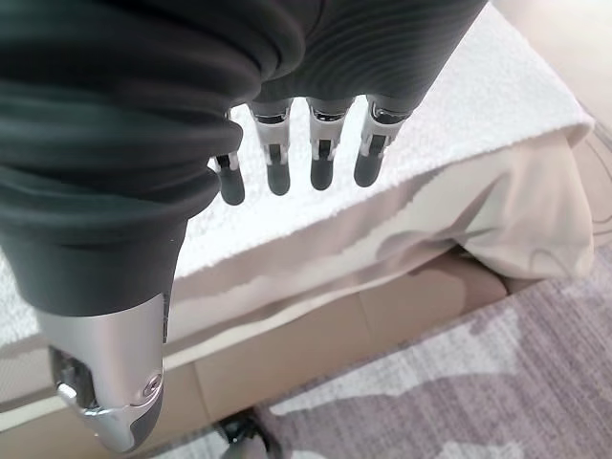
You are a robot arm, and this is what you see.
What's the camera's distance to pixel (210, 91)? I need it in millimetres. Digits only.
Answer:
55
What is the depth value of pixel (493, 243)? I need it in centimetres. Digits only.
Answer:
40.5
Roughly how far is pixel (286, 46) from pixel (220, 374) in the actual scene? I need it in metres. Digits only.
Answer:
0.378
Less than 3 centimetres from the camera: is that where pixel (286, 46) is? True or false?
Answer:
False
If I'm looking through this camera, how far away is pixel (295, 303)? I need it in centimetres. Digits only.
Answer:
37.8
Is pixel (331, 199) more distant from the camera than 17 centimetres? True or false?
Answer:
True
